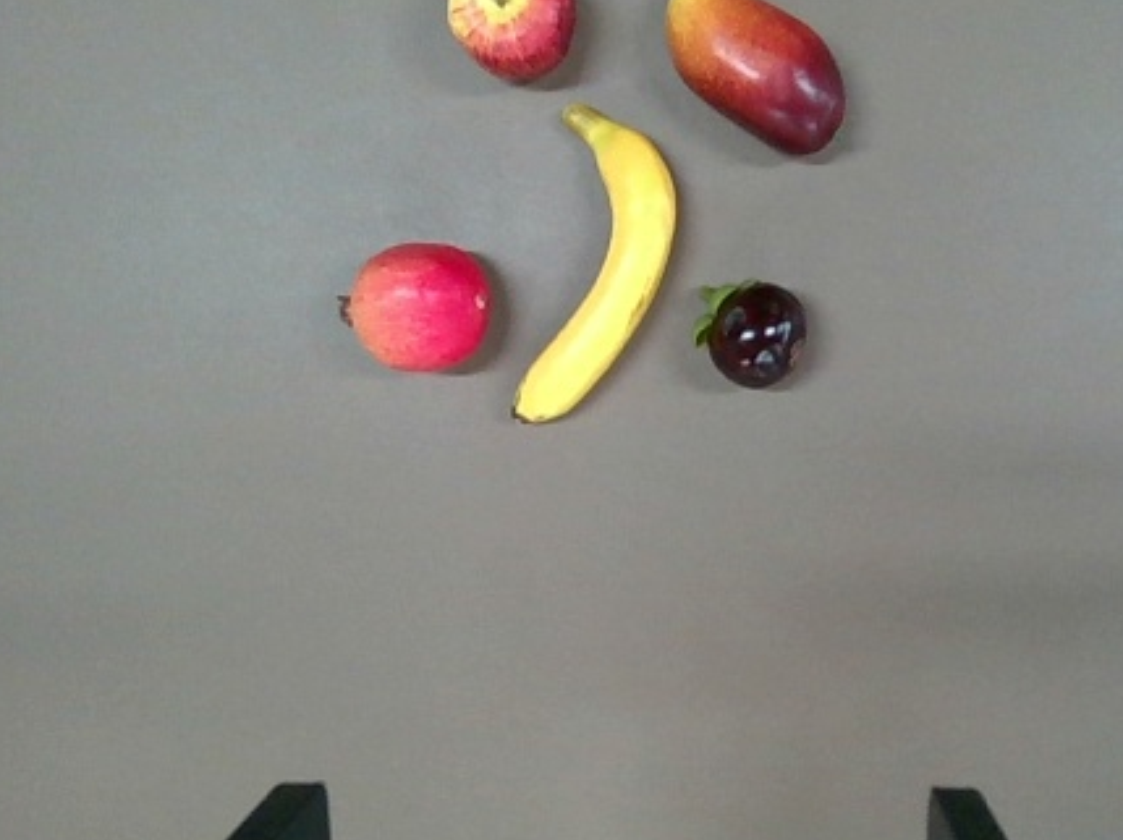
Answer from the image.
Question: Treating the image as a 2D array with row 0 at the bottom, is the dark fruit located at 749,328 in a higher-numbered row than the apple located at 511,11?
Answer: no

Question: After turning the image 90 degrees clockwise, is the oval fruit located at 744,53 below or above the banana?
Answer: below

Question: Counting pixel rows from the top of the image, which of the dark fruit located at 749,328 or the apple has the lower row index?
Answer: the apple

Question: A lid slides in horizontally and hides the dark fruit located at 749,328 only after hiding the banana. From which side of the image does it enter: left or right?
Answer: left

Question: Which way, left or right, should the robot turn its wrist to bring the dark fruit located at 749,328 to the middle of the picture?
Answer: right

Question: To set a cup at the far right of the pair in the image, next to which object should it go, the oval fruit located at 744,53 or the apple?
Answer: the oval fruit

